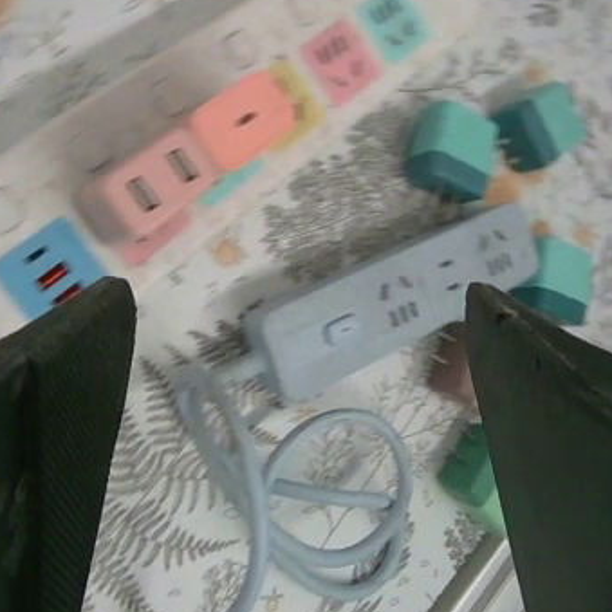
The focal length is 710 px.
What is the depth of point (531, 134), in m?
0.412
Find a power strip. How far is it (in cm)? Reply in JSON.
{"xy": [347, 24], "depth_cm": 35.0}
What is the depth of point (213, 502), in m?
0.322
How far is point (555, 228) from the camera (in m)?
0.447
